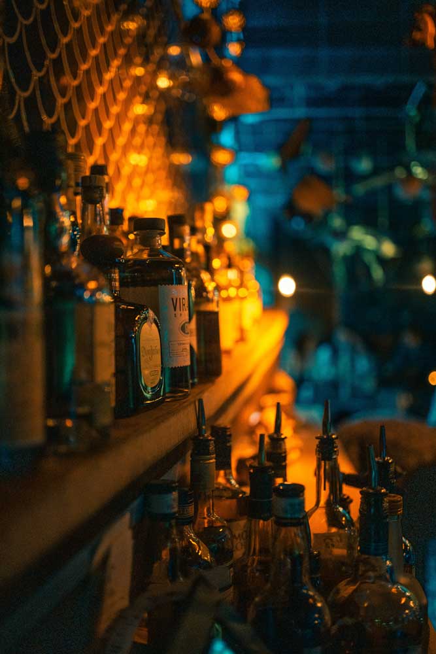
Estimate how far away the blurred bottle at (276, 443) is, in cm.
113.0
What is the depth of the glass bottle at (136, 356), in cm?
80.2
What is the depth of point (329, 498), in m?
1.04
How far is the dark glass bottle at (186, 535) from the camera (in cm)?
85.0
